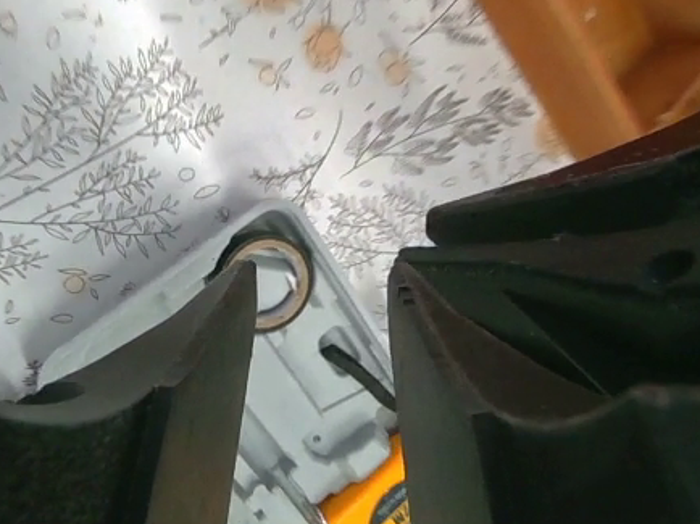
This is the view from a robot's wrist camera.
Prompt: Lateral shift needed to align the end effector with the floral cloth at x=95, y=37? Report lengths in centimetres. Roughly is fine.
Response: Left 9 centimeters.

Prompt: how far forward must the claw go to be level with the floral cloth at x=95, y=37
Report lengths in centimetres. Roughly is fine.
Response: 12 centimeters.

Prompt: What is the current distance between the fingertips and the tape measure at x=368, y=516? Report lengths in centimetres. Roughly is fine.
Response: 18 centimeters.

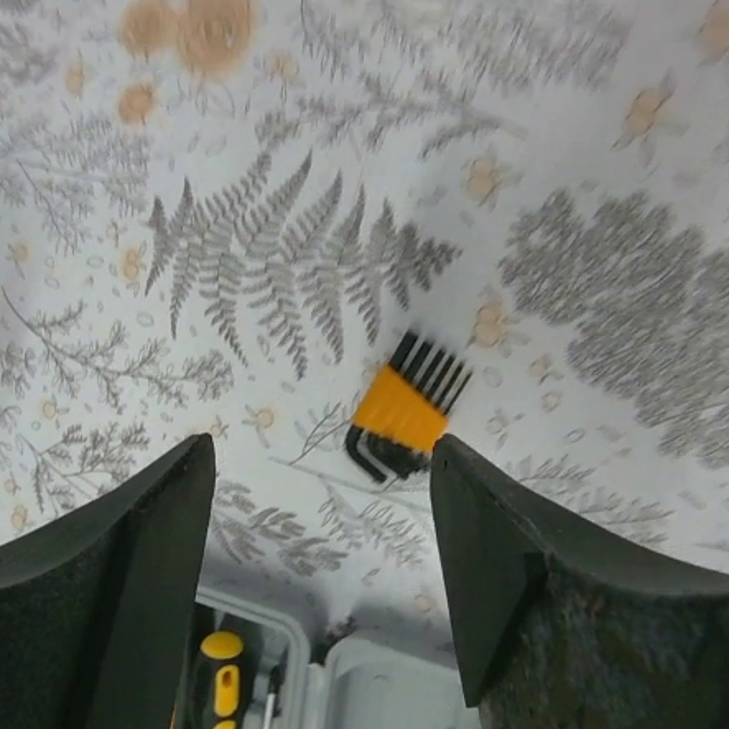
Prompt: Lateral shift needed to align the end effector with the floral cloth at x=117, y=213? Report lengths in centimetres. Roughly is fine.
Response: Left 11 centimeters.

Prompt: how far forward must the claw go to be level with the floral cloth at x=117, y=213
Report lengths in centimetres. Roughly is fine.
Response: 19 centimeters.

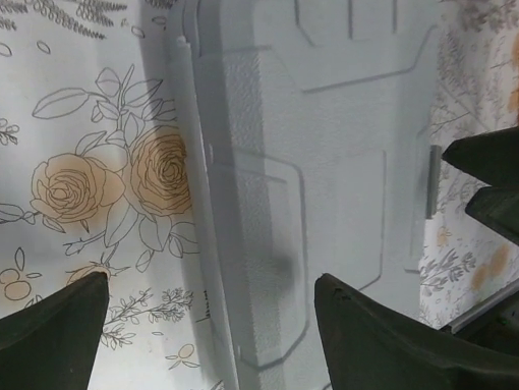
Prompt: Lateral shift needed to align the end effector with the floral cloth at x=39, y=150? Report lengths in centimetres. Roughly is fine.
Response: Left 6 centimeters.

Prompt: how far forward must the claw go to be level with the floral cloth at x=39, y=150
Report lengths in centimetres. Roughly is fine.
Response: 3 centimeters.

